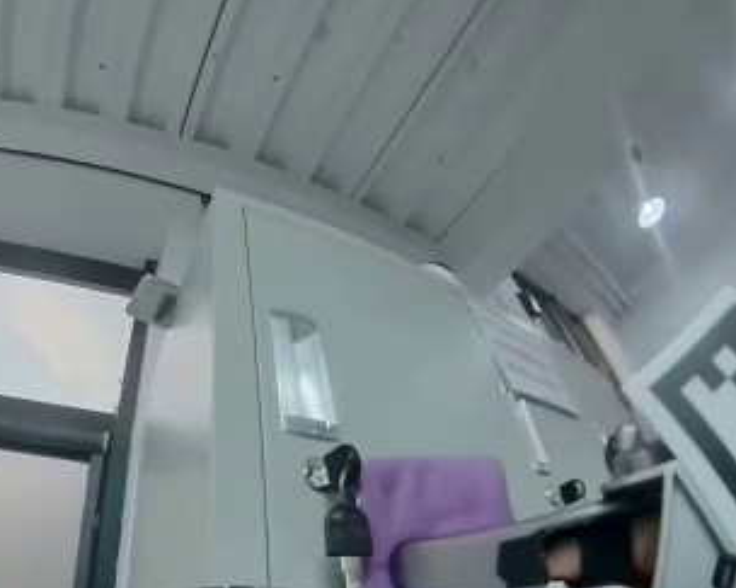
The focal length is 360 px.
- Can you tell how far the cloth located at <429, 494> is from the camera?
- 17.7 cm
- Give the depth of point <39, 531> relative to the camera.
- 48.6 cm
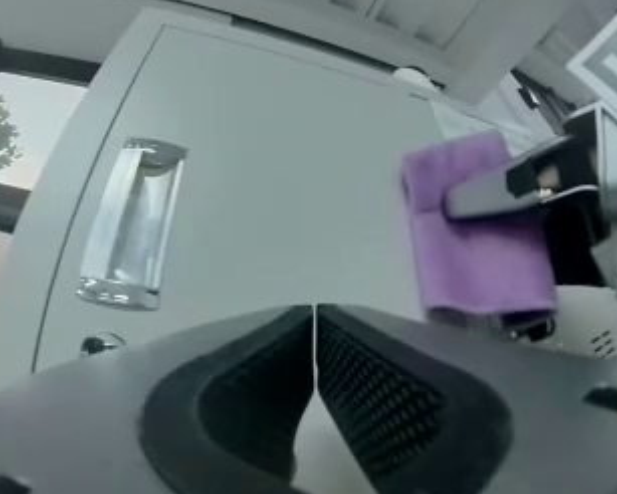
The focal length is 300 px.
- Can you tell how far point <479, 123> is from the camera?
- 36.5 cm
- Give the depth of the cloth located at <479, 233> relative to the camera.
- 20.3 cm
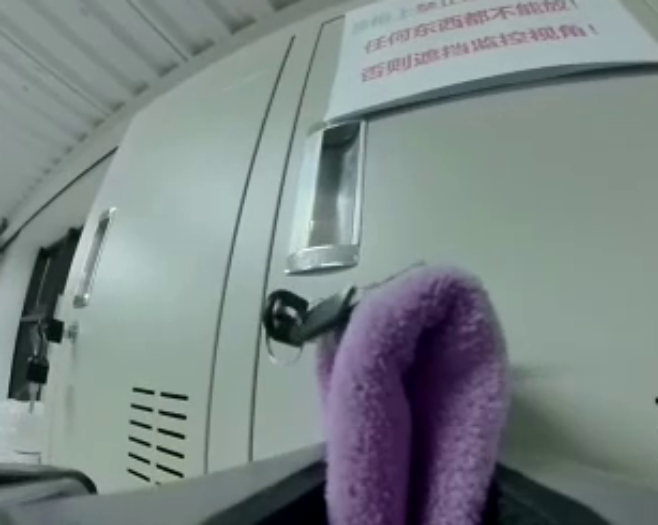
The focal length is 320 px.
- Can you tell how far point <616, 328> is from the camera?
- 8.8 cm
- Give the depth of point <176, 352> relative to the camera.
- 20.0 cm
